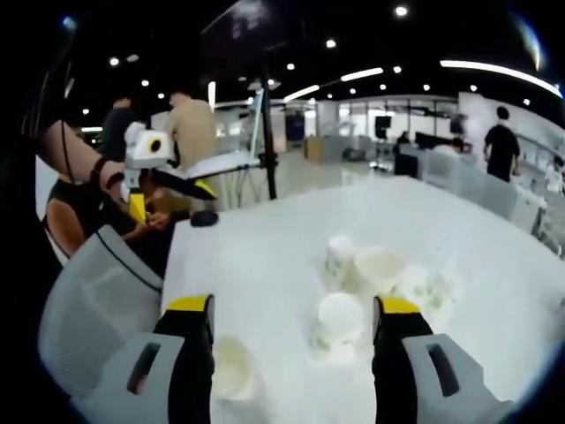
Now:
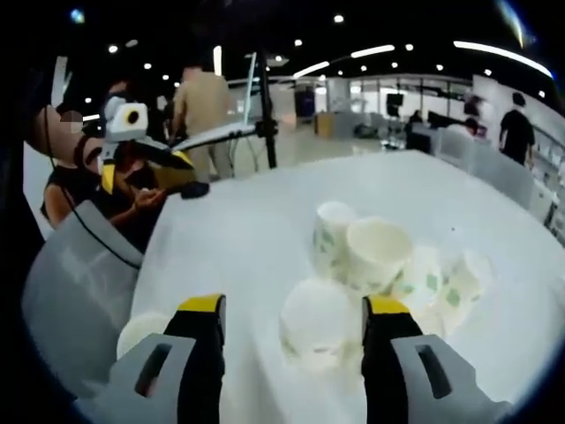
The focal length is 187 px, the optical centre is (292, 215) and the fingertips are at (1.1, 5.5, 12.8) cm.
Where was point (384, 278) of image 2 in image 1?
[385, 294]
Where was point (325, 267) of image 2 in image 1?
[335, 287]
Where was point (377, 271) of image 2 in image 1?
[380, 288]
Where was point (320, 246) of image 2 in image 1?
[332, 271]
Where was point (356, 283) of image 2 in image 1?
[362, 299]
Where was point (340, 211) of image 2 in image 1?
[347, 242]
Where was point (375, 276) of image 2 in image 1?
[378, 292]
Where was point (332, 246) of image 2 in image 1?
[341, 270]
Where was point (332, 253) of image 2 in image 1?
[341, 275]
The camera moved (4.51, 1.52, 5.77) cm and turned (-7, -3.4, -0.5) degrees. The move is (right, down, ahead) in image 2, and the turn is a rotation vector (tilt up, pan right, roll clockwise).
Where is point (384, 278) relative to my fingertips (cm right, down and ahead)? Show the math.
In image 1: (385, 294)
Lens distortion: too large to triangulate
Depth ≈ 15.9 cm
Right of the camera ≈ 9.0 cm
Down from the camera ≈ 6.1 cm
From the fingertips = (right, down, depth) − fingertips = (9.0, 6.1, 15.9) − (1.1, 5.5, 12.8) = (7.9, 0.6, 3.1) cm
Between the fingers? no
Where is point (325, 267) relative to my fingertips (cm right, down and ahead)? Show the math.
In image 1: (335, 287)
Lens distortion: too large to triangulate
Depth ≈ 23.6 cm
Right of the camera ≈ 4.3 cm
Down from the camera ≈ 6.7 cm
From the fingertips = (right, down, depth) − fingertips = (4.3, 6.7, 23.6) − (1.1, 5.5, 12.8) = (3.2, 1.2, 10.8) cm
Between the fingers? no
